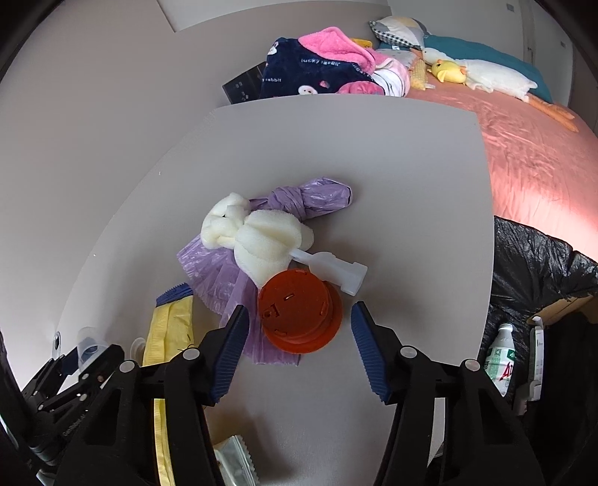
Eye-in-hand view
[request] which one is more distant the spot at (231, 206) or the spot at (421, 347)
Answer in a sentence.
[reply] The spot at (231, 206) is further.
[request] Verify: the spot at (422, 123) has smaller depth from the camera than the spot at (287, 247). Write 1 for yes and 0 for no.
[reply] 0
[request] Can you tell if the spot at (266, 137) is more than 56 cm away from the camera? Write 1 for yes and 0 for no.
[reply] 0
